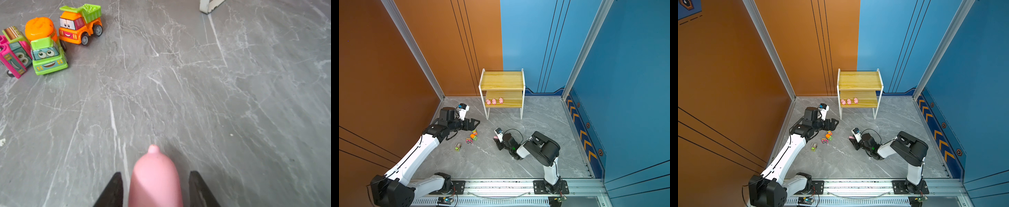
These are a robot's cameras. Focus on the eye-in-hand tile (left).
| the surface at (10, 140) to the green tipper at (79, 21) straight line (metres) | 0.12 |
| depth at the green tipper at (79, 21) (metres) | 0.17 |
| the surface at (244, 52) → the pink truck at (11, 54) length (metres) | 0.23 |
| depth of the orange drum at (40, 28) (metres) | 0.15 |
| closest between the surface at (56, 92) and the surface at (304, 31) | surface at (56, 92) |
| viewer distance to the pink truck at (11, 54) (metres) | 0.15 |
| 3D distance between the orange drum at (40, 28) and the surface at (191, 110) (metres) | 0.16 |
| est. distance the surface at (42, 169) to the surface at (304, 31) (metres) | 0.28 |
